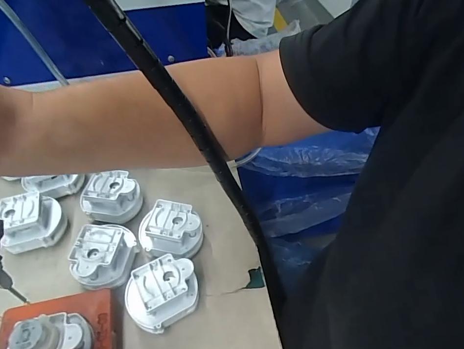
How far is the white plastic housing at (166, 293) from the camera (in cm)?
32.4
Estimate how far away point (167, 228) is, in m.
0.344
